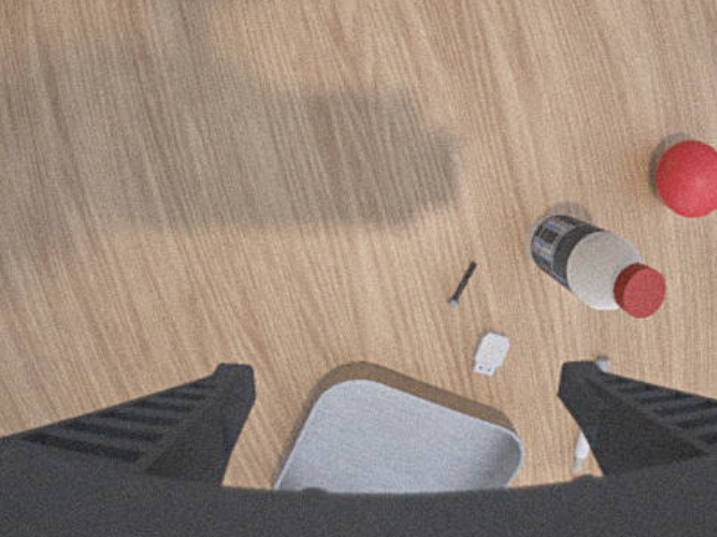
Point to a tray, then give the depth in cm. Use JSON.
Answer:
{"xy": [397, 437], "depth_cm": 43.2}

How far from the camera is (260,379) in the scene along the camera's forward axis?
1.383 ft

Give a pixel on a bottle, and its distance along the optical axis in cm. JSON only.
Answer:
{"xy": [595, 264], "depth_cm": 27.2}

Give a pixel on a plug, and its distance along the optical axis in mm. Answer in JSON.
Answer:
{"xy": [489, 351], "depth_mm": 399}

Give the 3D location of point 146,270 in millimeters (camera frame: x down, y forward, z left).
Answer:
(3, 398, 186)

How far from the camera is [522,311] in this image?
1.321 ft

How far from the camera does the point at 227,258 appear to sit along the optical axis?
1.293 feet

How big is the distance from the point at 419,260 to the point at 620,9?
0.932 ft

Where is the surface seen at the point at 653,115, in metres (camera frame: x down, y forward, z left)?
(-0.132, 0.357, -0.258)

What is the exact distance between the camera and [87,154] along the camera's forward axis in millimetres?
373

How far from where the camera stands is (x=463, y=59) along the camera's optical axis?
0.351 m

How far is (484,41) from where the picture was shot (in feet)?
1.137

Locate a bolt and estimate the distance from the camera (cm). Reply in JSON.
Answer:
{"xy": [462, 286], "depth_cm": 39.0}

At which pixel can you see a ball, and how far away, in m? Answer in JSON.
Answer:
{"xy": [692, 179], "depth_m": 0.312}

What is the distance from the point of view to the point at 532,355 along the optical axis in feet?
1.355

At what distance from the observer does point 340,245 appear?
39.0 centimetres

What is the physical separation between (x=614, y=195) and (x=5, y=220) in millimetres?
568
